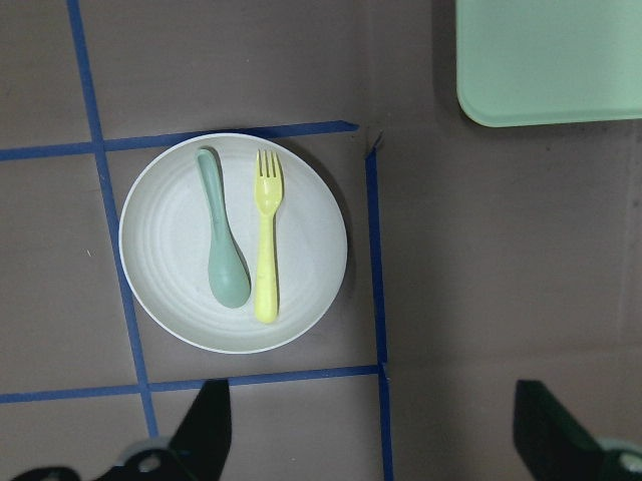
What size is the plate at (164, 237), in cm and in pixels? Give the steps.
Actual size ≈ 20.0 cm
Opposite edges: (119, 243), (346, 243)
Size in pixels = 346 − 119 = 227 px
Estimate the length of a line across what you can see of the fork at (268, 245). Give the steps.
Actual size ≈ 15.9 cm
Opposite edges: (268, 151), (268, 322)
Size in pixels = 322 − 151 = 171 px
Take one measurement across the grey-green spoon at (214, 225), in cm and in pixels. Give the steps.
Actual size ≈ 15.1 cm
Opposite edges: (196, 151), (235, 307)
Size in pixels = √((235 − 196)² + (307 − 151)²) = 161 px
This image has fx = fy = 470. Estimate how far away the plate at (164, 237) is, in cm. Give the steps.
Depth = focal length × actual size / size in pixels = 470 × 20.0 / 227 = 41.4 cm
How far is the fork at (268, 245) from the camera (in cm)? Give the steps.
Depth = focal length × actual size / size in pixels = 470 × 15.9 / 171 = 43.7 cm
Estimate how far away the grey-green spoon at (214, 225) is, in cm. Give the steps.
Depth = focal length × actual size / size in pixels = 470 × 15.1 / 161 = 44.1 cm
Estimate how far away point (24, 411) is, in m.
0.476
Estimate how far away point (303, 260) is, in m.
0.444
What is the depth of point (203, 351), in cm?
46.7
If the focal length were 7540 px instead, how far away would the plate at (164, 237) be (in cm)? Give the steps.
Depth = focal length × actual size / size in pixels = 7540 × 20.0 / 227 = 664.3 cm
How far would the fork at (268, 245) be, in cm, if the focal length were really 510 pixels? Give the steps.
Depth = focal length × actual size / size in pixels = 510 × 15.9 / 171 = 47.4 cm
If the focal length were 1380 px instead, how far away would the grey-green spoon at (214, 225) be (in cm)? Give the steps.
Depth = focal length × actual size / size in pixels = 1380 × 15.1 / 161 = 129.4 cm
